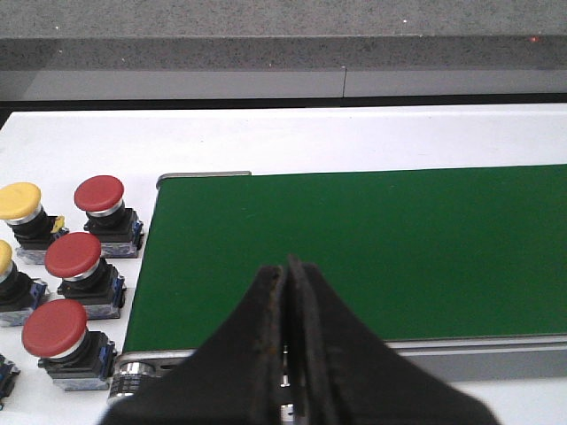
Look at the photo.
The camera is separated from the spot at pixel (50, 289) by 371 millimeters.
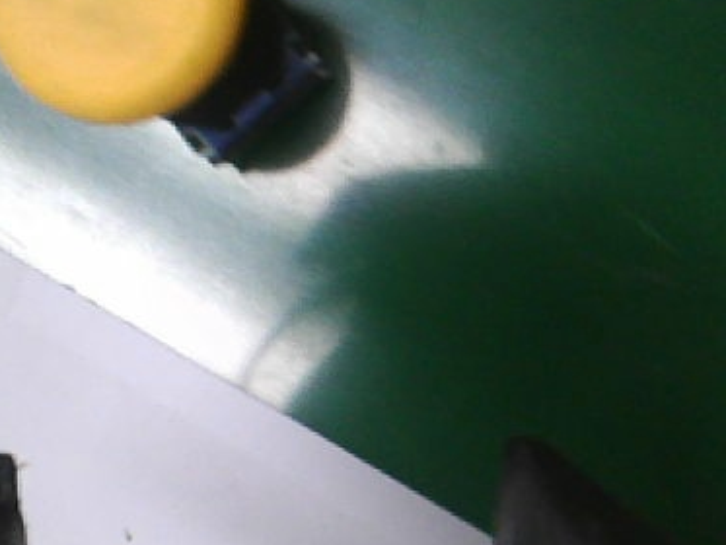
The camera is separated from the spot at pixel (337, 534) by 273 millimeters.
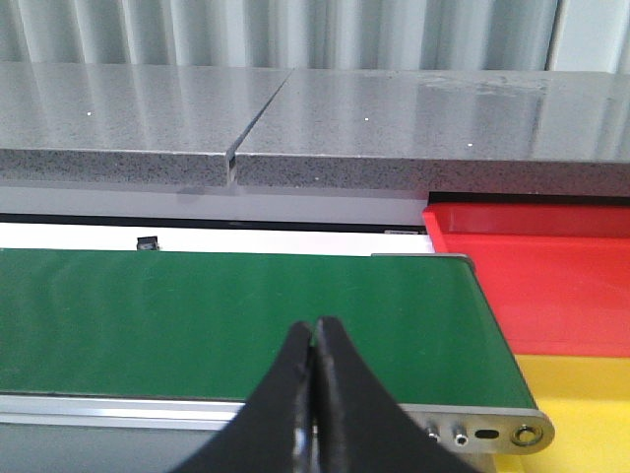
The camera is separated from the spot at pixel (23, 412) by 253 millimeters.
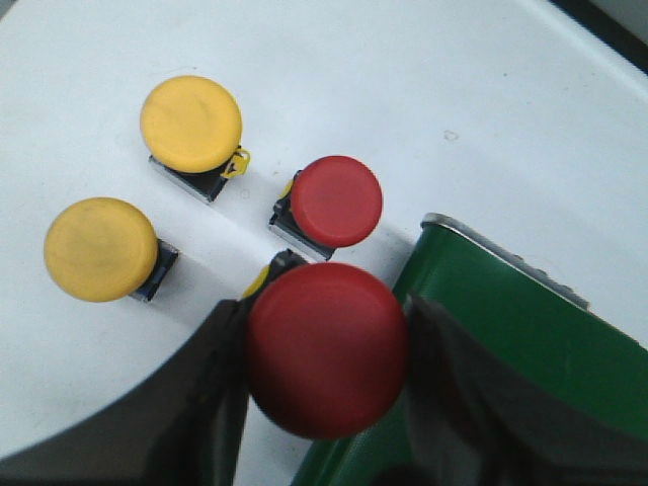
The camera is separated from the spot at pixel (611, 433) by 69 millimeters.
